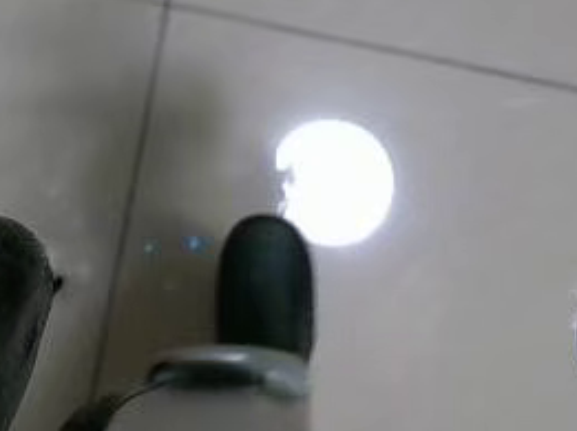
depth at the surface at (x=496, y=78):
64 centimeters
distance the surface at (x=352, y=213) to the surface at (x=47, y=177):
22 centimeters
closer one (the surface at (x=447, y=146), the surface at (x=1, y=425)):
The surface at (x=1, y=425)
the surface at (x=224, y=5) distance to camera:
63 centimeters
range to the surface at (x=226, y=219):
65 centimeters
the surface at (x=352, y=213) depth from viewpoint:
65 centimeters
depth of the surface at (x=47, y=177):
64 centimeters
